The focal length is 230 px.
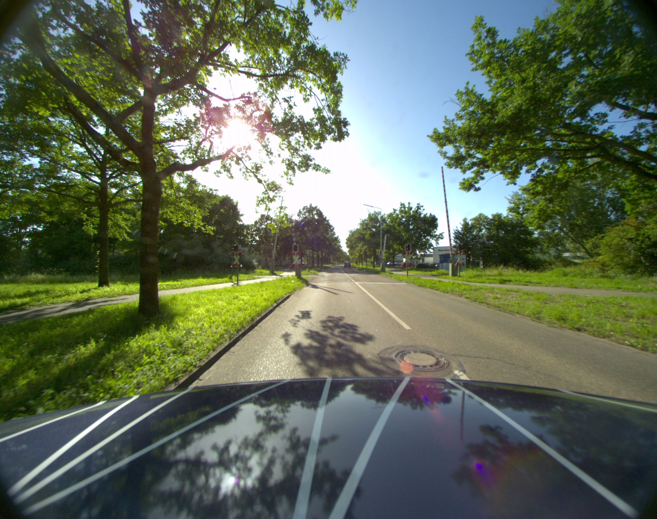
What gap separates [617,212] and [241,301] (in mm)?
49022

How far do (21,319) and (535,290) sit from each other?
19.3 m

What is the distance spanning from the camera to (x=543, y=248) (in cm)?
3423

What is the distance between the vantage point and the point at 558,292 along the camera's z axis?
35.2ft

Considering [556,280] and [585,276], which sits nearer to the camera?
[556,280]

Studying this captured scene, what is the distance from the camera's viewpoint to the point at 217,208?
35678 mm

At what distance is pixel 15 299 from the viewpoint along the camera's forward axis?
902 centimetres

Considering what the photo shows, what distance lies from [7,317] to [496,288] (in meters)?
18.4

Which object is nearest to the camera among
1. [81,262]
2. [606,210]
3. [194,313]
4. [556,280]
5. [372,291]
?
[194,313]

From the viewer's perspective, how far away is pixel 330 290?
40.9ft

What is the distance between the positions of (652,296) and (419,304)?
9.61 meters

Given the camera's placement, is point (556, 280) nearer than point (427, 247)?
Yes

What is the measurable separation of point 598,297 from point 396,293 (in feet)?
23.6

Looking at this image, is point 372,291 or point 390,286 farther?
point 390,286

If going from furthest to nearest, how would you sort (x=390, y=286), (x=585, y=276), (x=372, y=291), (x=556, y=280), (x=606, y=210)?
1. (x=606, y=210)
2. (x=585, y=276)
3. (x=556, y=280)
4. (x=390, y=286)
5. (x=372, y=291)

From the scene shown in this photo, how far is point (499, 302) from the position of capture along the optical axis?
7816 millimetres

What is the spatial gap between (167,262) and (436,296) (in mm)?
31104

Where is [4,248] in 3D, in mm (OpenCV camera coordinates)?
(-47474, -1999, 33626)

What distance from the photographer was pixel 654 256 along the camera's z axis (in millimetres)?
13801

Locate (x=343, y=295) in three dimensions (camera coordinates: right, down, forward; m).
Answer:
(0.60, 1.51, 10.33)

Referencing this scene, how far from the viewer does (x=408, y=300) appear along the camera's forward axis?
9124 mm

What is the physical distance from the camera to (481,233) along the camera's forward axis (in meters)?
38.5

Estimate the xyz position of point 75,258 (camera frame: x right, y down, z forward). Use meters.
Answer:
(-34.93, -0.46, 31.67)
